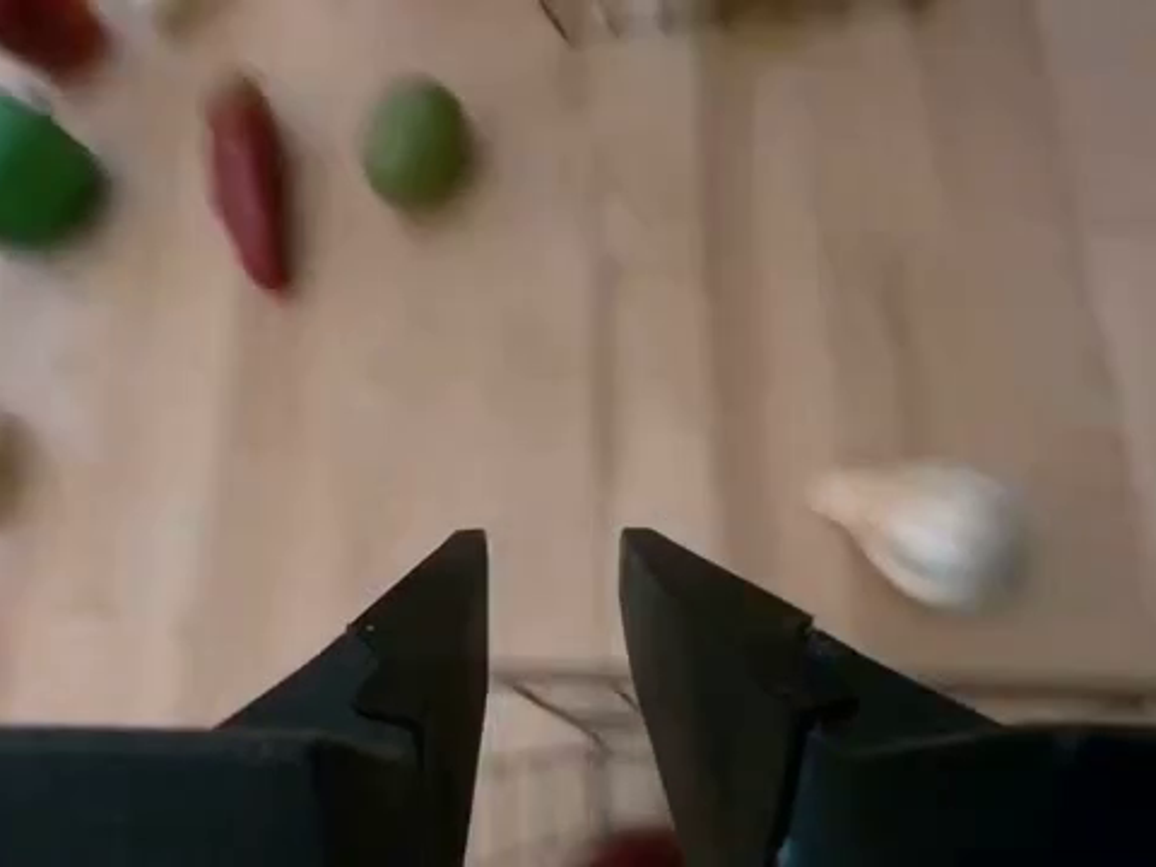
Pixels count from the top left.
### will need to grip the green lime-looking fruit seen at (417, 131), how wide is it
[mm] A rough figure will do.
49 mm

### distance camera the green lime-looking fruit seen at (417, 131)
[mm] A rough figure will do.
359 mm

